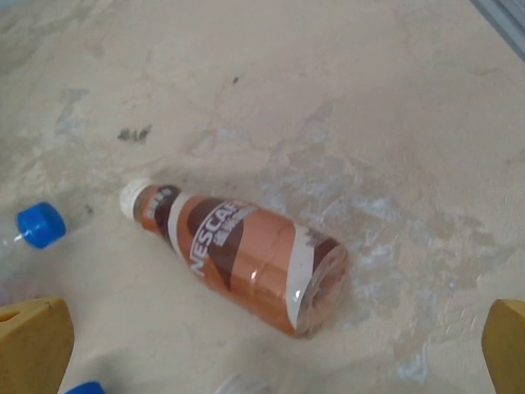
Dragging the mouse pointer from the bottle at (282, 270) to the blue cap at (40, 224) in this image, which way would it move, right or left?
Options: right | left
left

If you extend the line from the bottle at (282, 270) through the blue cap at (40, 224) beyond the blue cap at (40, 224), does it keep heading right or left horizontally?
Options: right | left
left

